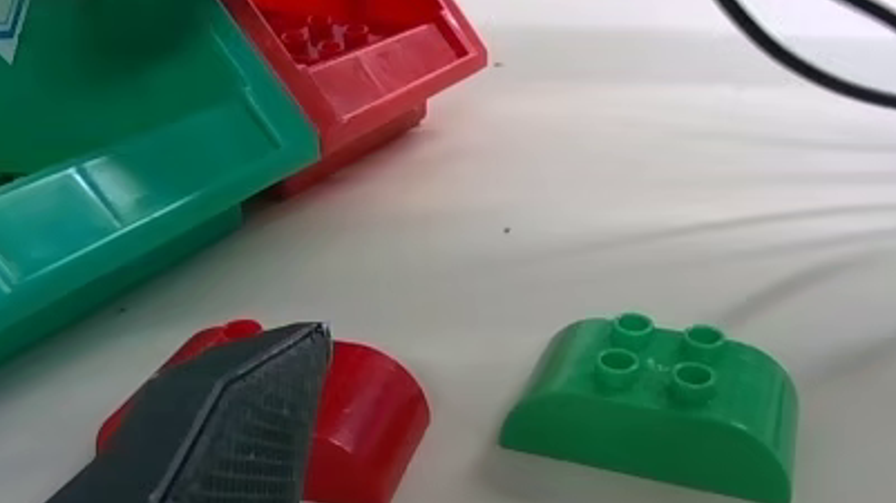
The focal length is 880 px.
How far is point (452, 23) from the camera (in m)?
0.355
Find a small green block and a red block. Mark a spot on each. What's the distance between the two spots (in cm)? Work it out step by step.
Small green block: pixel (689, 407), depth ≈ 17.8 cm
Red block: pixel (372, 423), depth ≈ 17.9 cm
Offset across the image ≈ 6.4 cm
Depth offset = 17.9 - 17.8 = 0.1 cm
Straight-line distance = √(offset across the image² + depth offset²) = √(6.4² + 0.1²) = 6.4 cm
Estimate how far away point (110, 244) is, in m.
0.209
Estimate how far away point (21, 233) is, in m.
0.194
